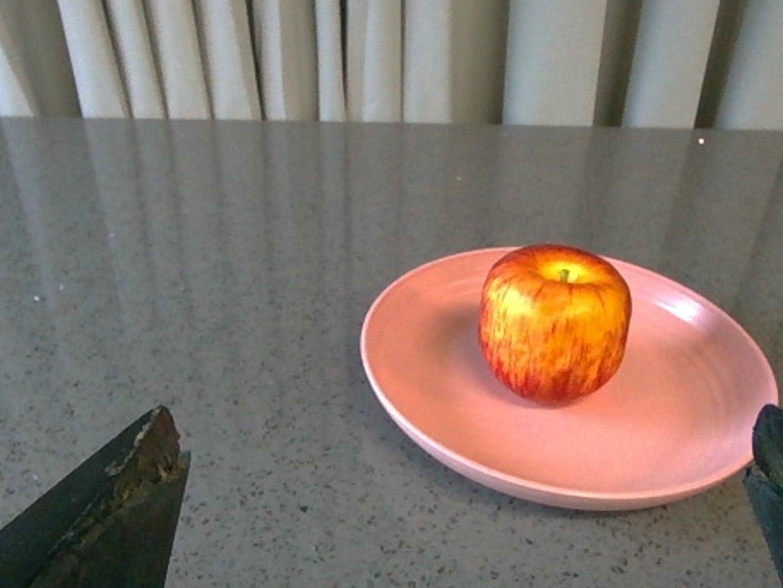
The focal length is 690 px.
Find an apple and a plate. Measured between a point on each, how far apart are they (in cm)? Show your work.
Apple: at (554, 300), depth ≈ 29.5 cm
Plate: at (660, 434), depth ≈ 31.2 cm
Difference in the image plane ≈ 8.2 cm
Depth difference = 31.2 - 29.5 = 1.7 cm
Straight-line distance = √(difference in the image plane² + depth difference²) = √(8.2² + 1.7²) = 8.4 cm
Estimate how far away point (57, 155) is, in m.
0.63
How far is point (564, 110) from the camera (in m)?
0.71
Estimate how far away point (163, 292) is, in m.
0.42
